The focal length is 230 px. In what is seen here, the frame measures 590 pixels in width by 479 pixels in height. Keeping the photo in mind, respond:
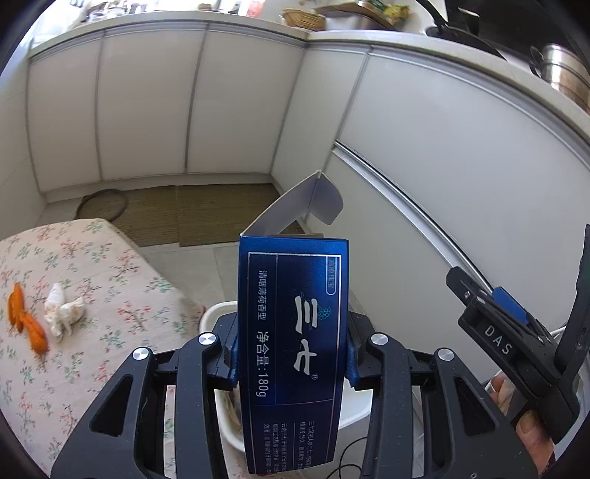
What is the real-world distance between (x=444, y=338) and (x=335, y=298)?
442mm

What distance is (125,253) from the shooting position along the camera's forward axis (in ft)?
1.07

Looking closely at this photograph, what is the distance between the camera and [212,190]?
0.97 m

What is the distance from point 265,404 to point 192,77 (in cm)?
91.6

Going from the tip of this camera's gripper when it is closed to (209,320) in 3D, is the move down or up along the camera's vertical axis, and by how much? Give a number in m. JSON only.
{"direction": "down", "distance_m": 0.078}

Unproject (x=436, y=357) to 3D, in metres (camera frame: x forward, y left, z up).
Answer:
(0.062, -0.051, -0.042)

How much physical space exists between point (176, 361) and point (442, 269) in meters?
0.45

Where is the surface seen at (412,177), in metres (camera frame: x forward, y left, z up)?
(0.422, -0.247, 0.134)

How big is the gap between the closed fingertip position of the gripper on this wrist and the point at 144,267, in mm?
322

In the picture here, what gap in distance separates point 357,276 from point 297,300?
557 millimetres

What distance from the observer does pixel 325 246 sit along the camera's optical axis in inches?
3.42

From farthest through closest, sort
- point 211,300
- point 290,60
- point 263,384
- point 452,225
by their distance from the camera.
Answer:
point 290,60 > point 211,300 > point 452,225 > point 263,384

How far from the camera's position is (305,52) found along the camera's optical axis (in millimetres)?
681

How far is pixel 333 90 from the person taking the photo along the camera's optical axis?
59.5cm

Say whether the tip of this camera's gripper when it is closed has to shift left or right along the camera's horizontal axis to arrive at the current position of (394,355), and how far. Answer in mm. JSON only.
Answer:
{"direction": "right", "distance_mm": 35}

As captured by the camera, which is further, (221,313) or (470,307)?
(221,313)

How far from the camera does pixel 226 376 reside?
0.204 feet

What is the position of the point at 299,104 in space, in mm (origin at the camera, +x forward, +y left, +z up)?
(773, -17, 529)

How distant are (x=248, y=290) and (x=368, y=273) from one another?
0.53m

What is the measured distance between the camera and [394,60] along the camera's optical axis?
0.38 metres

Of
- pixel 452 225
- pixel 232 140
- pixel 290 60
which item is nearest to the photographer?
pixel 452 225

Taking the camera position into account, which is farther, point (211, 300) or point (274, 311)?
point (211, 300)

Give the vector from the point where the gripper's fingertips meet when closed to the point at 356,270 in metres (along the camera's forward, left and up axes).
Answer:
(0.477, -0.169, -0.046)

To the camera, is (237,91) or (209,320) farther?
(237,91)

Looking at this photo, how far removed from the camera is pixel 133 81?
498mm

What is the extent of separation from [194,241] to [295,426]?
0.75 meters

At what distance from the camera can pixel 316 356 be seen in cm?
8.0
